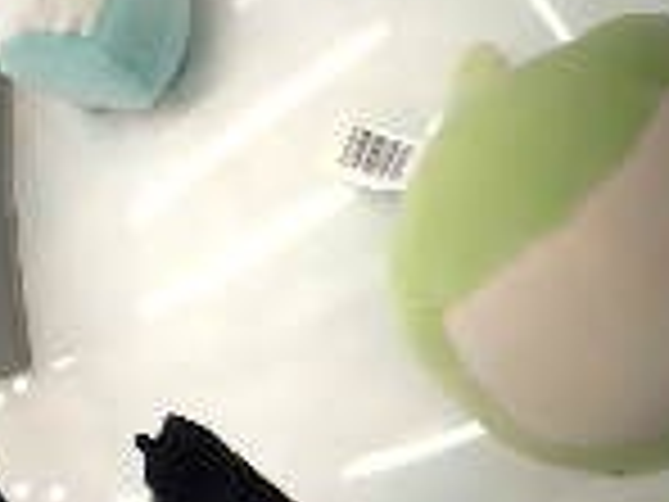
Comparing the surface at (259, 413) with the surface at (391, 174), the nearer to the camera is the surface at (391, 174).
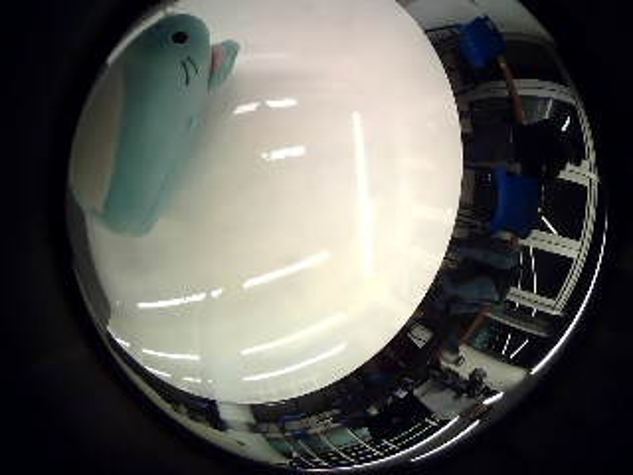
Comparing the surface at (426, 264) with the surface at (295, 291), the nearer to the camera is the surface at (295, 291).
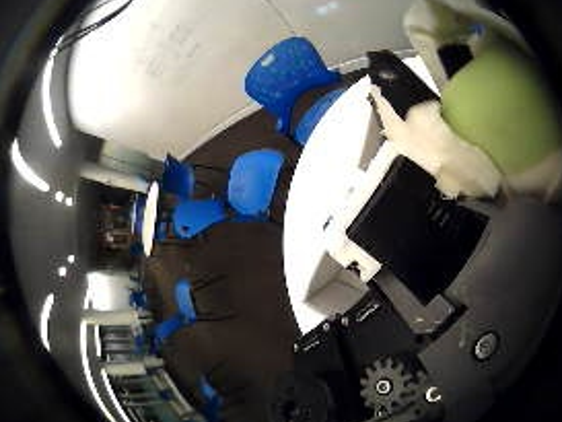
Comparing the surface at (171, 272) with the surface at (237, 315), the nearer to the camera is the surface at (237, 315).
